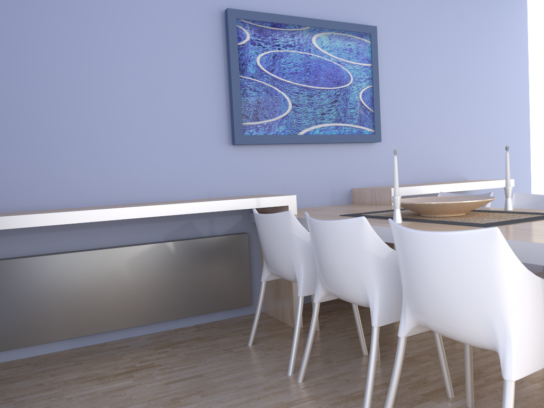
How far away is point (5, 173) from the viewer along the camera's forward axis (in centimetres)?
264

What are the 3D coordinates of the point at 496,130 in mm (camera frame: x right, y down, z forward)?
(2119, -688, 4437)

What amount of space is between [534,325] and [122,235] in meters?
2.32

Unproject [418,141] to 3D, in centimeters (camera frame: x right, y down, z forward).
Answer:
(125, -53, 400)

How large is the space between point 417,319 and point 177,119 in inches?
81.1

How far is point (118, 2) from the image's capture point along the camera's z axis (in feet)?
9.46

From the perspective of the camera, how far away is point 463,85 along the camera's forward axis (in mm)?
4226

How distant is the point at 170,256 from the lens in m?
2.99

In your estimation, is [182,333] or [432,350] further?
[182,333]

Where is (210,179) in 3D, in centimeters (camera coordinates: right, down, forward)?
(-42, -17, 318)

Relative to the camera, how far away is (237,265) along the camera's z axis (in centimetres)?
320

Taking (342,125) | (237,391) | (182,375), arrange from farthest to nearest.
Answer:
(342,125) → (182,375) → (237,391)

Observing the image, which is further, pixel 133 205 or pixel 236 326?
pixel 236 326

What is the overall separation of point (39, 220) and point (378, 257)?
64.2 inches

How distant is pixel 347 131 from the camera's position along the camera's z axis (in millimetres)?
3588

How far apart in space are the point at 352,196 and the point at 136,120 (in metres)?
1.73

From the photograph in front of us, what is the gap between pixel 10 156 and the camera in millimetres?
2646

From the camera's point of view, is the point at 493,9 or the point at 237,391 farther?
the point at 493,9

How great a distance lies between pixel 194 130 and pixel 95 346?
4.84 feet

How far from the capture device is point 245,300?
3230 mm

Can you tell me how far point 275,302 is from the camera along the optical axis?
3.19 metres

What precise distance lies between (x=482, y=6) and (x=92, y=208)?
3.84 m

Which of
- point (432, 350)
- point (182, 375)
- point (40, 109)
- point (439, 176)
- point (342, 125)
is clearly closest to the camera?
point (182, 375)
